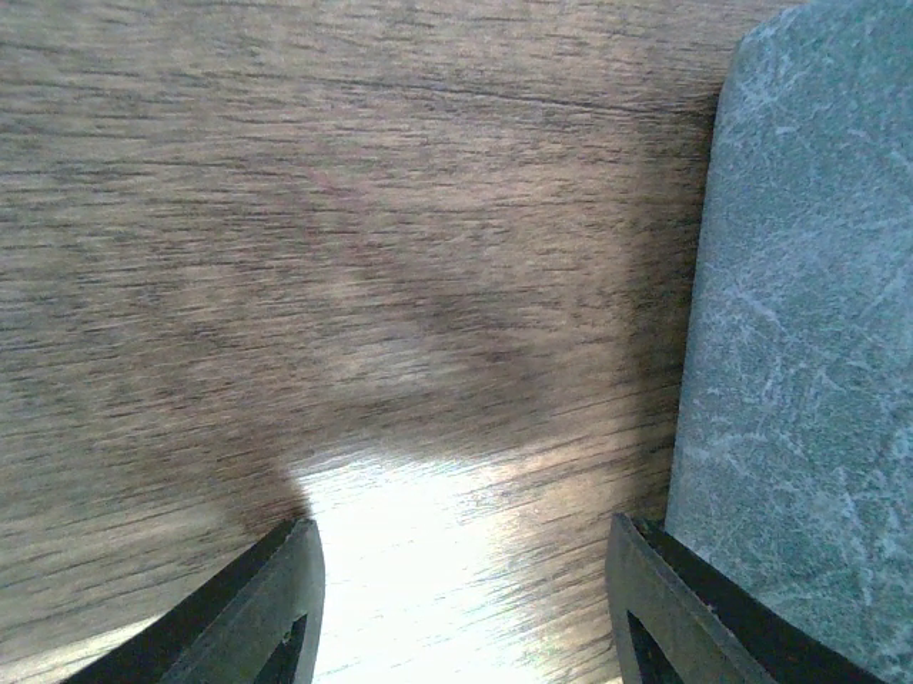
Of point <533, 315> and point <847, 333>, point <533, 315> is lower.
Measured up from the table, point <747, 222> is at 2.5 centimeters.
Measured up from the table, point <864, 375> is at 4.7 centimeters.
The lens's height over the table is 8.7 centimeters.
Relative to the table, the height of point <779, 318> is 3.4 centimeters.
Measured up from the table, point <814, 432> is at 4.2 centimeters.
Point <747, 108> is 2.2 centimeters above the table.
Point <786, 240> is 3.3 centimeters above the table.
